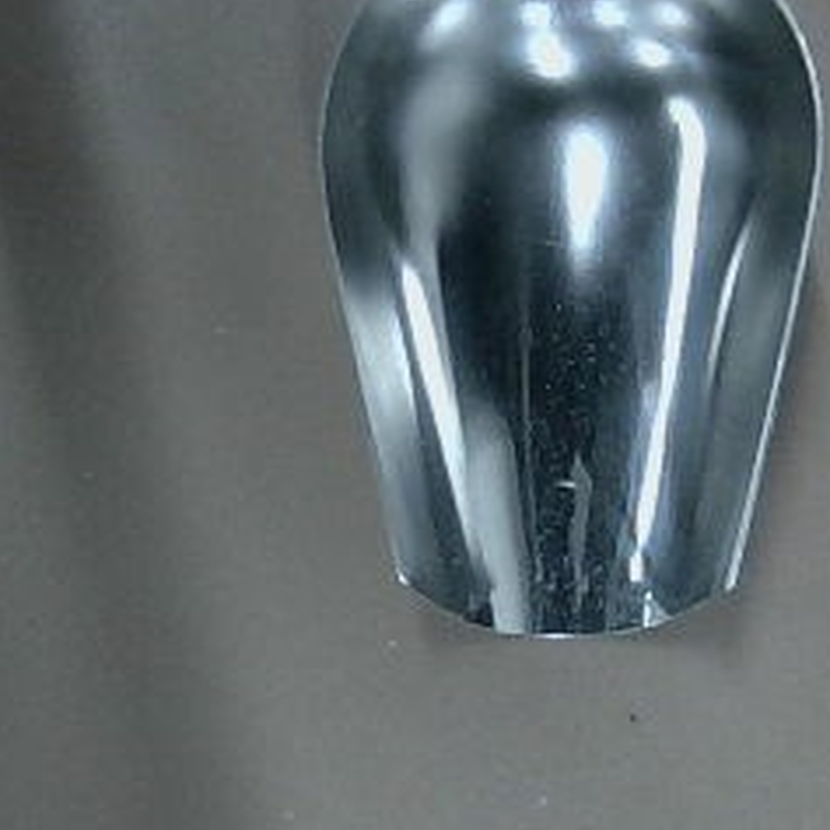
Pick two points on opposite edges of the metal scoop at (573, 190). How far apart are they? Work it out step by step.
True size ≈ 9.5 cm
Opposite edges: (327, 190), (817, 190)
Apparent size = 817 − 327 = 490 px
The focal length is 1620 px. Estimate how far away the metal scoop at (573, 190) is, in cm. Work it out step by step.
Depth = focal length × true size ÷ apparent size = 1620 × 9.5 ÷ 490 = 31.4 cm
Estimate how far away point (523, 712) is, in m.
0.354
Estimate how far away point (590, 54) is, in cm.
30.4
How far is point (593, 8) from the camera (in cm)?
30.3
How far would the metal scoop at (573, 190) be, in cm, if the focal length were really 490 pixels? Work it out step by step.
Depth = focal length × true size ÷ apparent size = 490 × 9.5 ÷ 490 = 9.5 cm
